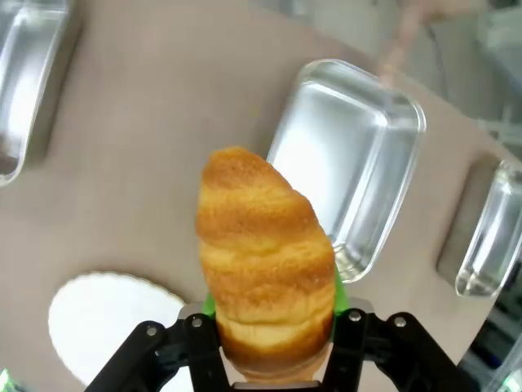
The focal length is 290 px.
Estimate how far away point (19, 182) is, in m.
0.251
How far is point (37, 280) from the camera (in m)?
0.279
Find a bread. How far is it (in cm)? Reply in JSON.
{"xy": [266, 260], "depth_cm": 9.9}
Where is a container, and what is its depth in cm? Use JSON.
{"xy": [346, 163], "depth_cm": 29.3}
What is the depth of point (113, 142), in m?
0.260
